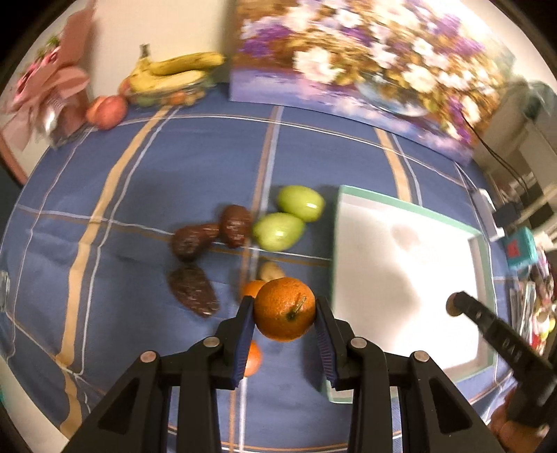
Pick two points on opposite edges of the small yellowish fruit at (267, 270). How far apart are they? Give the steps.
Physical span ≈ 2.1 cm
Edge pixels: (258, 274), (280, 267)
Apparent span = sqrt((280 - 258)^2 + (274 - 267)^2) = 23 px
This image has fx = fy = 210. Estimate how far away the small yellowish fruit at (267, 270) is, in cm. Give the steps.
Distance = focal length * physical span / apparent span = 210 * 2.1 / 23 = 19.2 cm
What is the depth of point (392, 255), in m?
0.24
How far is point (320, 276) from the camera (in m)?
0.22
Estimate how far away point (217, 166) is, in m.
0.26
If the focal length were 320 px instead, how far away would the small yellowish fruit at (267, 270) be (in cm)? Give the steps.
Distance = focal length * physical span / apparent span = 320 * 2.1 / 23 = 29.2 cm
